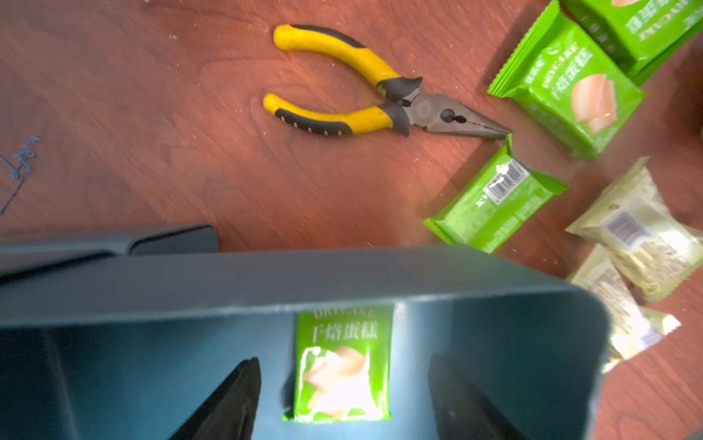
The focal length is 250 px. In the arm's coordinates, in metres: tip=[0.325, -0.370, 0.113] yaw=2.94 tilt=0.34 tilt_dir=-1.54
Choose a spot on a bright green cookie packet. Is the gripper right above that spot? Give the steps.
Bright green cookie packet: pixel (342, 344)
Spot straight below the gripper: (357, 275)
Gap right in the picture ≈ -0.005 m
Gap up in the picture ≈ -0.018 m
Picture right, in the arm's axes = (cos(yaw), sin(yaw)) = (cos(2.94), sin(2.94)) = (-0.980, 0.200)
Picture up, in the arm's axes = (-sin(yaw), cos(yaw)) = (-0.200, -0.980)
Move = gap right · picture right + gap up · picture up = -0.005 · (-0.980, 0.200) + (-0.018) · (-0.200, -0.980) = (0.009, 0.017) m
Target = tip + move = (0.325, -0.370) + (0.009, 0.017) = (0.334, -0.353) m
Length of the move = √(0.009² + 0.017²) = 0.019 m
Lined up (within 0.02 m)? 0.019 < 0.02, so yes
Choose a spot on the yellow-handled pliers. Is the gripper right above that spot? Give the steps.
Yellow-handled pliers: pixel (438, 113)
Spot straight below the gripper: (357, 275)
Gap right in the picture ≈ 0.052 m
Gap up in the picture ≈ 0.106 m
Picture right, in the arm's axes = (cos(yaw), sin(yaw)) = (cos(2.94), sin(2.94)) = (-0.980, 0.200)
Picture up, in the arm's axes = (-sin(yaw), cos(yaw)) = (-0.200, -0.980)
Move = gap right · picture right + gap up · picture up = 0.052 · (-0.980, 0.200) + 0.106 · (-0.200, -0.980) = (-0.072, -0.093) m
Target = tip + move = (0.325, -0.370) + (-0.072, -0.093) = (0.253, -0.463) m
Length of the move = √((-0.072)² + (-0.093)²) = 0.118 m
Lined up (within 0.02 m)? 0.118 ≥ 0.02, so no
